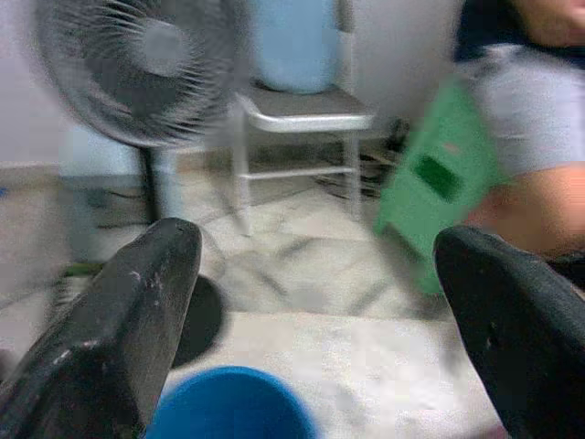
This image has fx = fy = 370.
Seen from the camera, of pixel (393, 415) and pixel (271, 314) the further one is pixel (271, 314).
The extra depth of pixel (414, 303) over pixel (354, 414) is 10.0 inches.
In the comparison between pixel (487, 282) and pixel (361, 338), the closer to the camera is pixel (487, 282).
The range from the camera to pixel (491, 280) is 2.9 inches.
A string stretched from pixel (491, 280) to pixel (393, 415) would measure 34.1 inches.
